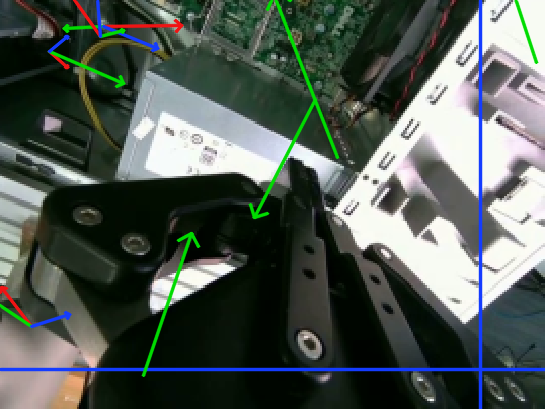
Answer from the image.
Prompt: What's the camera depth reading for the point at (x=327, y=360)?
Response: 60 millimeters

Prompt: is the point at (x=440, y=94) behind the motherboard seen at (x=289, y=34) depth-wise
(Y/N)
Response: N

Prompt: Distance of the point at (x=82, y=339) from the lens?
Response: 69 millimeters

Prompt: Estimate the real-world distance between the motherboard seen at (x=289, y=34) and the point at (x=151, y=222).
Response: 275 millimeters

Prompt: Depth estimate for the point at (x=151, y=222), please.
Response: 80 millimeters

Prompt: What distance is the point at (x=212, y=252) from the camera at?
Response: 112 millimeters

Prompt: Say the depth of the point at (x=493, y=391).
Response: 72 millimeters

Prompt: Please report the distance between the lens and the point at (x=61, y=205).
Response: 74 millimeters

